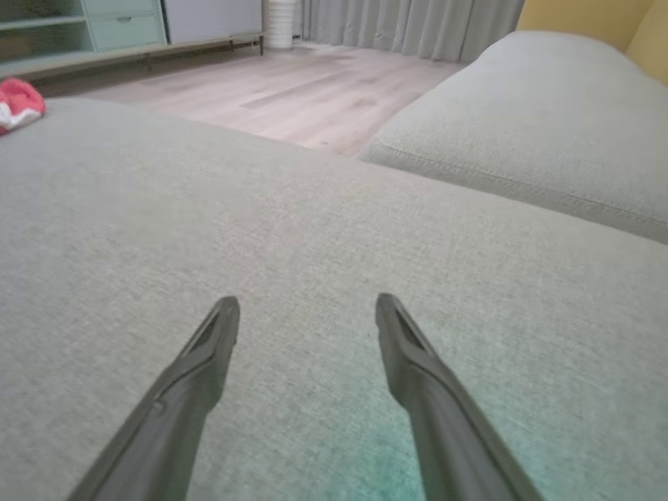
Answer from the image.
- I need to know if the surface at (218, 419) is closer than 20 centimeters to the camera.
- Yes
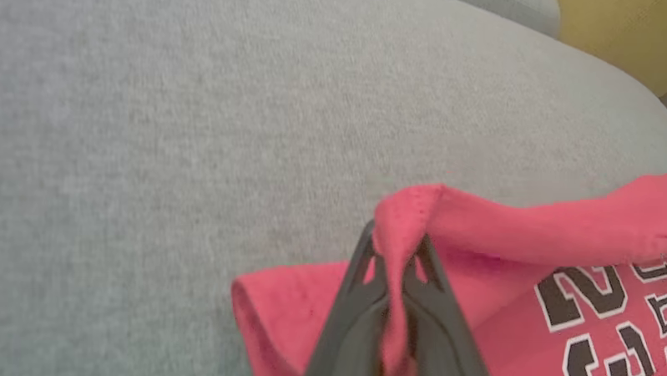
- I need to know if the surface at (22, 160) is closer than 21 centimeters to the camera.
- Yes
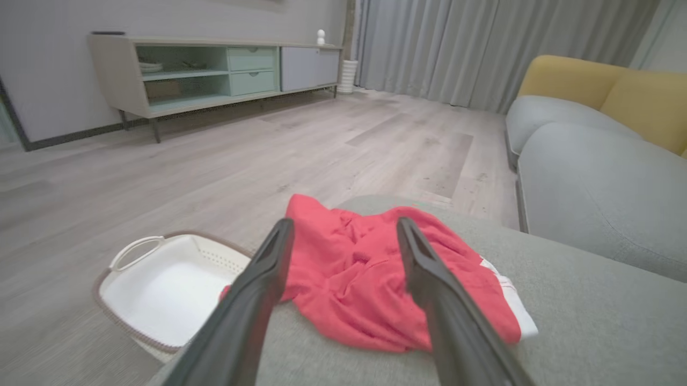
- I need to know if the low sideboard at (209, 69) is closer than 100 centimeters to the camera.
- No
